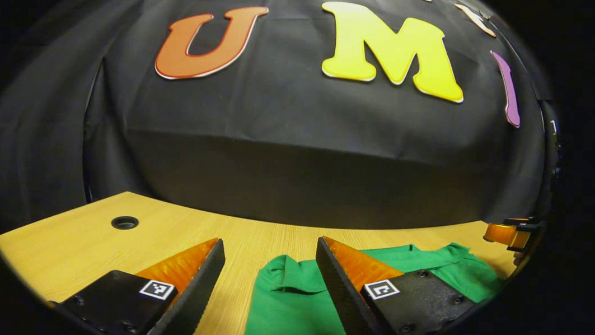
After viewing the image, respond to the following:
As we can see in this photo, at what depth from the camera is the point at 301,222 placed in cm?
34.4

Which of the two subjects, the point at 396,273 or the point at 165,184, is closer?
the point at 396,273

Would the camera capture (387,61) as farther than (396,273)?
Yes

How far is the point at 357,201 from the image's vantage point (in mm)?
335

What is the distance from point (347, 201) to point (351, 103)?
20.8 centimetres

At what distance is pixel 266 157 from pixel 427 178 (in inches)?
13.59

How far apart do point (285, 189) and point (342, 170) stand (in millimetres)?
108

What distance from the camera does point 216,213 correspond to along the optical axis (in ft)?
1.087

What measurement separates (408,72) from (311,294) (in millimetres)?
502

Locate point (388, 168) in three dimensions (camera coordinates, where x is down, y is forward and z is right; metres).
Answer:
(0.001, 0.311, 0.173)

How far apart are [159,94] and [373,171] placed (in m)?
0.467

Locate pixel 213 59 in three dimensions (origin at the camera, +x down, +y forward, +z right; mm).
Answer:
(-256, 277, -163)

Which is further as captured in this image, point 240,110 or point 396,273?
point 240,110

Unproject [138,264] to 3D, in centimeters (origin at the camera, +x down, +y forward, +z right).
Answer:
(14.5, 13.2, -20.7)

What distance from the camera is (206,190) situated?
313 mm

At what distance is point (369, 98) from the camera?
301mm

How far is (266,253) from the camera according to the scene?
244 millimetres

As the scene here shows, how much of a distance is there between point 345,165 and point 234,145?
19.4 centimetres

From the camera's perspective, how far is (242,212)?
0.332 metres

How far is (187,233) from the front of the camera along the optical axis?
0.243 metres

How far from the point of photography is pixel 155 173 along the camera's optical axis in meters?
0.298
